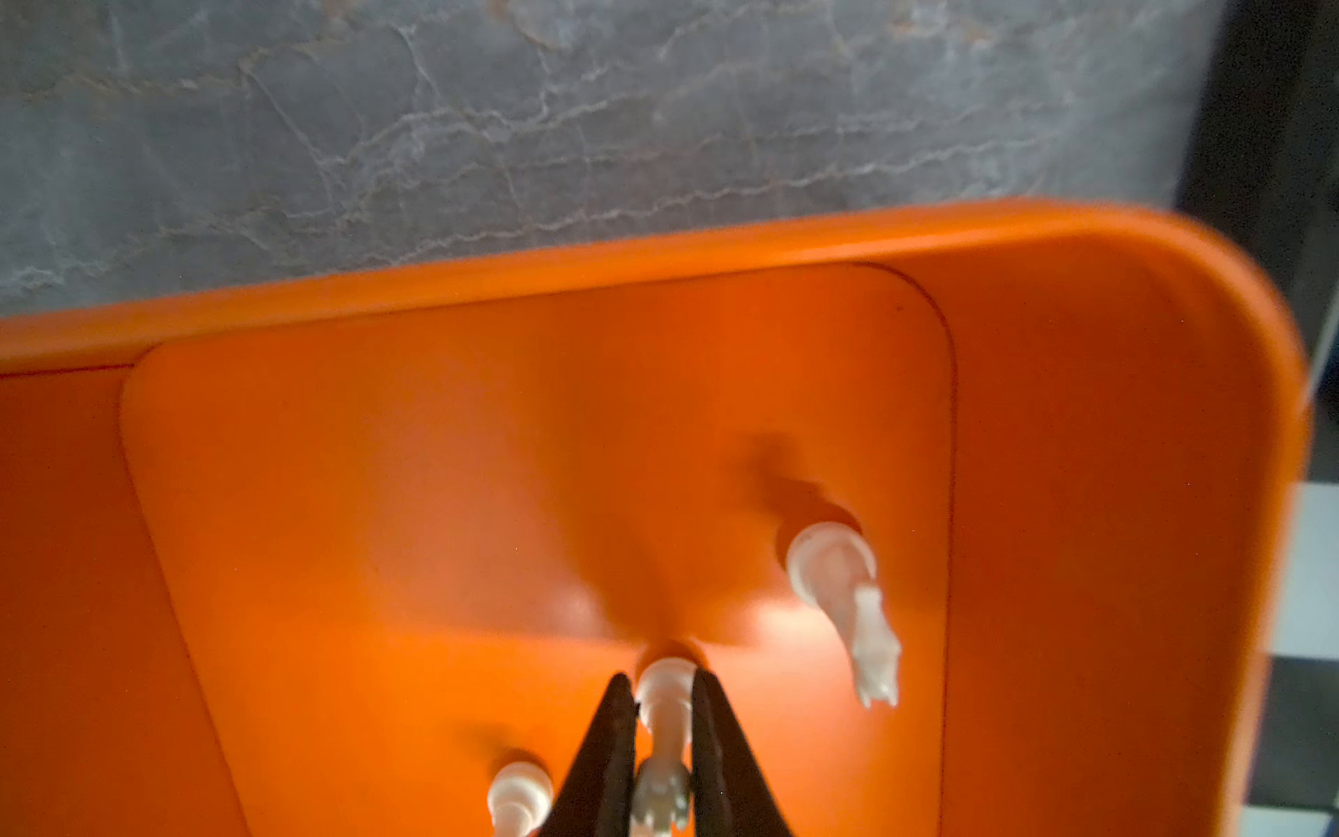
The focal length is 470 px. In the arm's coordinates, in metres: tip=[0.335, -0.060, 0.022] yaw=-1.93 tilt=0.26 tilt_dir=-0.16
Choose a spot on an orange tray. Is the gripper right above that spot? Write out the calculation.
Orange tray: pixel (374, 503)
Spot straight below the gripper: (661, 697)
Gap right in the picture: about -0.065 m
Gap up in the picture: about 0.031 m
Picture right, in the arm's axes = (cos(yaw), sin(yaw)) = (cos(-1.93), sin(-1.93)) = (-0.352, -0.936)
Picture up, in the arm's axes = (-sin(yaw), cos(yaw)) = (0.936, -0.352)
Move = gap right * picture right + gap up * picture up = -0.065 * (-0.352, -0.936) + 0.031 * (0.936, -0.352) = (0.052, 0.050) m
New position = tip + move = (0.335, -0.060) + (0.052, 0.050) = (0.387, -0.010) m
Distance to move = sqrt(0.052^2 + 0.050^2) = 0.072 m
Lined up (within 0.02 m)? 0.072 >= 0.02, so no
